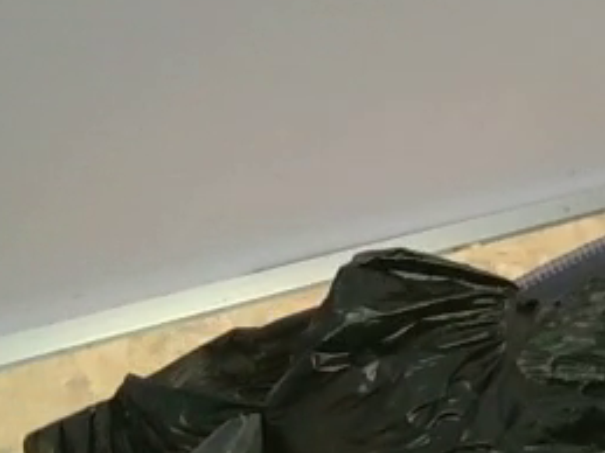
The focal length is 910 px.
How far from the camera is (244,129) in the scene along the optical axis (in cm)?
55.6

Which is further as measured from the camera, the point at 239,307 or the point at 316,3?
the point at 239,307

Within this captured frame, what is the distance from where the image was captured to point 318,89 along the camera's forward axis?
0.556 metres

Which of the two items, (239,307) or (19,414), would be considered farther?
(239,307)

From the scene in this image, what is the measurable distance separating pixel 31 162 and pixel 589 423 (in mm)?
426

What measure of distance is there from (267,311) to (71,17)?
0.240m

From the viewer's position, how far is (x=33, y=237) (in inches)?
21.81

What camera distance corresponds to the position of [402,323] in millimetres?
161

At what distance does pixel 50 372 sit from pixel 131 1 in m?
0.236

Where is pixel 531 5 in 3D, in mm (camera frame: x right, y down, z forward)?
(144, -139, 571)

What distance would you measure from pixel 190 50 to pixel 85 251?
0.153 metres

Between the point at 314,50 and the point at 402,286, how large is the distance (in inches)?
14.93

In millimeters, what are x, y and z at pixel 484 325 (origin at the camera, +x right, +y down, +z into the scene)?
(33, 18, 160)

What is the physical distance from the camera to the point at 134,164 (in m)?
0.544

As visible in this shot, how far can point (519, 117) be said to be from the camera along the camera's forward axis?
651 mm

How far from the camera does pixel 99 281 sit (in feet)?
1.972

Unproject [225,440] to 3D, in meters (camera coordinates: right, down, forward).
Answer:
(-0.011, 0.030, 0.126)

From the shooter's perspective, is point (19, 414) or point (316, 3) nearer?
point (316, 3)

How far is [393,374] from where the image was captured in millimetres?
151

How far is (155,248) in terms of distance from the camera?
0.600m

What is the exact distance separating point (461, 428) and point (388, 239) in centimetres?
54.6

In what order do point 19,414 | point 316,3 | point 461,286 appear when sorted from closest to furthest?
point 461,286
point 316,3
point 19,414

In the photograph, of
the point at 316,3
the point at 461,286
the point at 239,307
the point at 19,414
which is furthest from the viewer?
the point at 239,307
